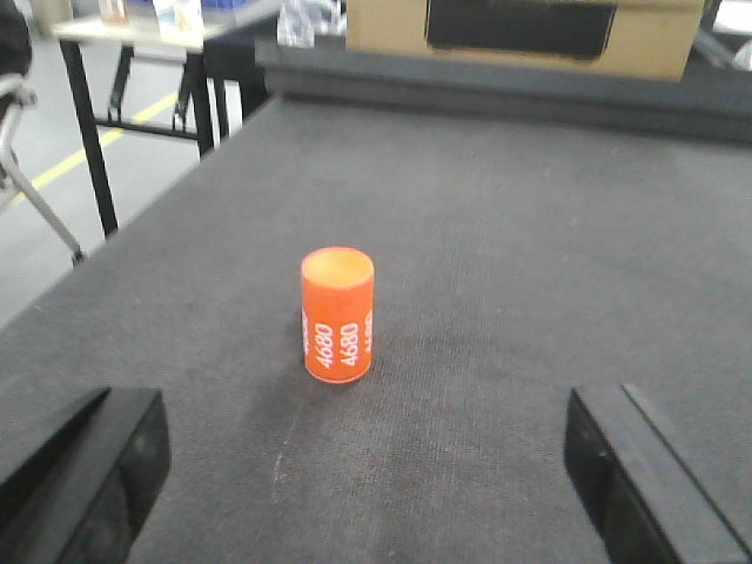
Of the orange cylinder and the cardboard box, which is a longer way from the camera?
The cardboard box is further.
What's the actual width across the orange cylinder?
Around 0.044 metres across.
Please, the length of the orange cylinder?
Around 0.090 metres long.
